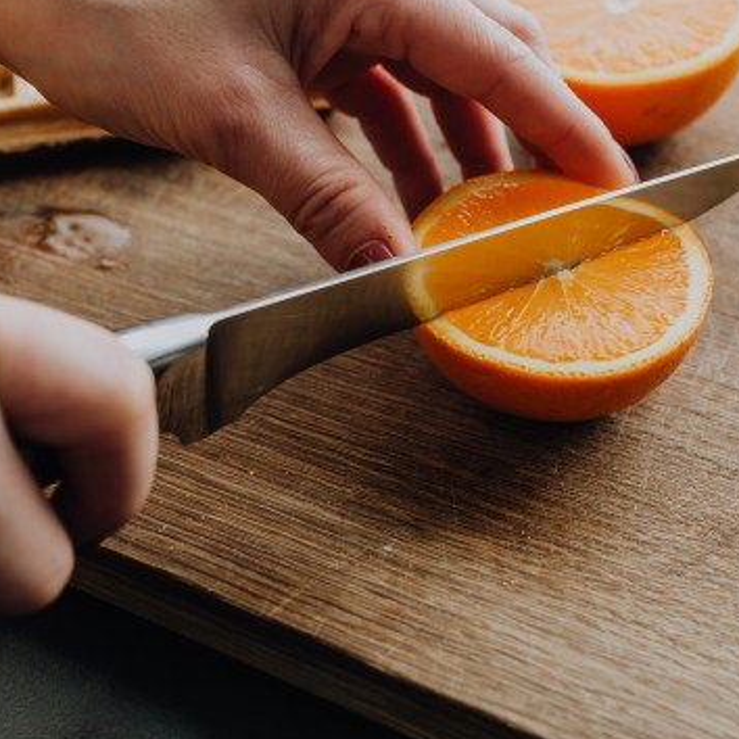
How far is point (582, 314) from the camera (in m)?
0.38
